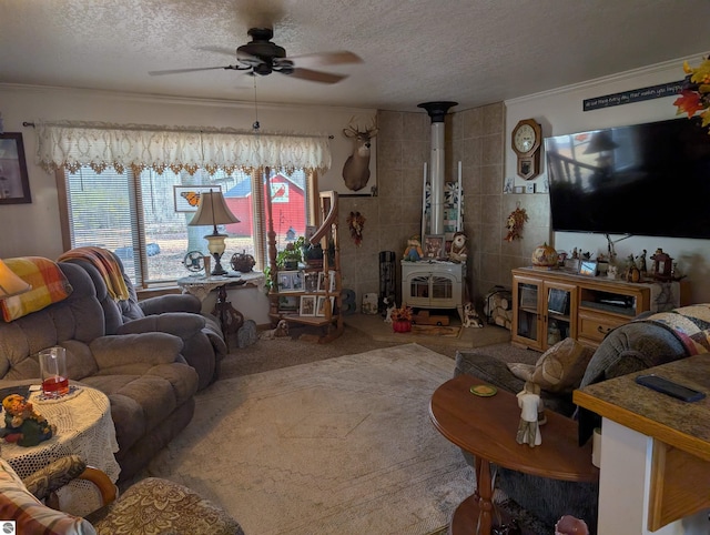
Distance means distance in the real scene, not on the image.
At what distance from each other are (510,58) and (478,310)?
297 cm

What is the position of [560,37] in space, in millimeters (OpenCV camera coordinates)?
(1273, -1424, 3006)

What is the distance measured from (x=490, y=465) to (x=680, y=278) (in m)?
2.59

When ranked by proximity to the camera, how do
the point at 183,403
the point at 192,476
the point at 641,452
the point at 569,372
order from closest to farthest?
the point at 641,452
the point at 569,372
the point at 192,476
the point at 183,403

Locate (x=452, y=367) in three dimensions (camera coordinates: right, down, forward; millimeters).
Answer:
(786, 813, 3938)

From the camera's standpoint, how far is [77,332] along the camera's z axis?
2.91 meters

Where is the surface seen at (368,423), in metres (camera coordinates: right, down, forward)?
(0.09, 0.97, 3.03)

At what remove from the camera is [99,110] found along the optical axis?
427 cm

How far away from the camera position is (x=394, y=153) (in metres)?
5.65

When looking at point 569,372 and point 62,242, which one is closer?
point 569,372

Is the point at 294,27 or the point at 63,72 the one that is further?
the point at 63,72

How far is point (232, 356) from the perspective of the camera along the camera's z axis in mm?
4328

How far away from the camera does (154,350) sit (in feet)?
9.57

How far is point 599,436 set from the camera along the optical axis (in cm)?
140

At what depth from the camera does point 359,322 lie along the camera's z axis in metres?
5.32

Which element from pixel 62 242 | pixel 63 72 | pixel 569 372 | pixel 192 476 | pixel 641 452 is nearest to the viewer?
pixel 641 452

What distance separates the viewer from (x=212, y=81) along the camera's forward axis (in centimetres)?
399

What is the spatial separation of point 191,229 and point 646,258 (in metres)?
4.10

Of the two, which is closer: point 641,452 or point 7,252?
point 641,452

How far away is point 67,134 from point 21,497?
3.88 metres

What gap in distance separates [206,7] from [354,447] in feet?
8.04

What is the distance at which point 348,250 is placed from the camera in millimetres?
5562

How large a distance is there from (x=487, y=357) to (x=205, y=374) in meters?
2.08
